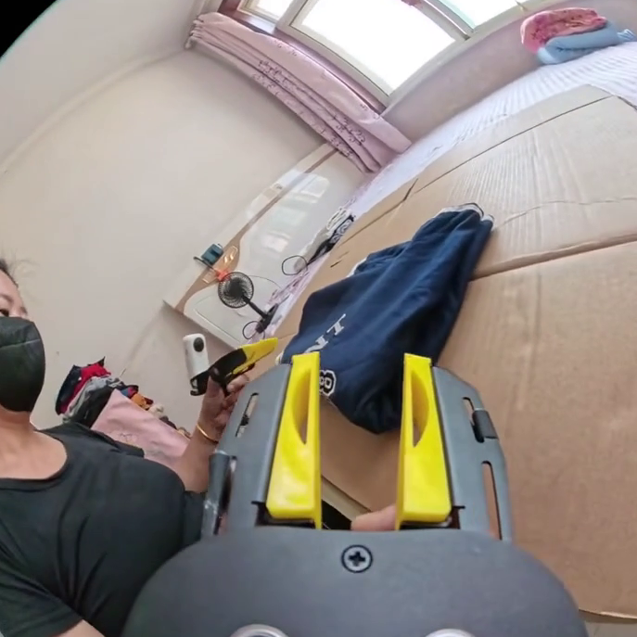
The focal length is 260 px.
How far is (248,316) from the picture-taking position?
5.682ft

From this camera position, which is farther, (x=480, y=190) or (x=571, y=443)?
(x=480, y=190)

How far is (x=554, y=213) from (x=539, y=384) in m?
0.231

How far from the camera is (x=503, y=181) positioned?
1.226 feet

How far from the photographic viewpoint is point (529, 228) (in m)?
0.249

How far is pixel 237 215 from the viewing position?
203.7 centimetres

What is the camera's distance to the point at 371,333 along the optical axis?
0.908 ft

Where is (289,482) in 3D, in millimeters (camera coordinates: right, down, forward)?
(-9, 44, 62)

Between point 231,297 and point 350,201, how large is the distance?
1.430 m

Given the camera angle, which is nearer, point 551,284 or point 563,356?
point 563,356

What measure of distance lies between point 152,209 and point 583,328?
2473mm

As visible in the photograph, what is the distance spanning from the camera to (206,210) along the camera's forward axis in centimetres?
199.0

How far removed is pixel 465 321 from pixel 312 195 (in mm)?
2383

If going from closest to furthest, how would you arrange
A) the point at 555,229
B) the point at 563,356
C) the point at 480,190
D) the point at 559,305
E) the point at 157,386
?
the point at 563,356 → the point at 559,305 → the point at 555,229 → the point at 480,190 → the point at 157,386

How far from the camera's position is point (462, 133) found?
3.505 ft

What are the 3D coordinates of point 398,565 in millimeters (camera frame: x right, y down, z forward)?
(14, 47, 34)

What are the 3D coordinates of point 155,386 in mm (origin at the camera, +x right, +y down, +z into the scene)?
(-1155, 424, 1605)

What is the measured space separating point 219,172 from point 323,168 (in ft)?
3.290

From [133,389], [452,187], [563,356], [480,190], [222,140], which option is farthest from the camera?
[222,140]

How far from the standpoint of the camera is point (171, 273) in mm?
1806

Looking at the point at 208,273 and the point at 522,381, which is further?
the point at 208,273

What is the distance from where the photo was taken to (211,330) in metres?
1.694

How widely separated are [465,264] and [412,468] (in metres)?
0.278
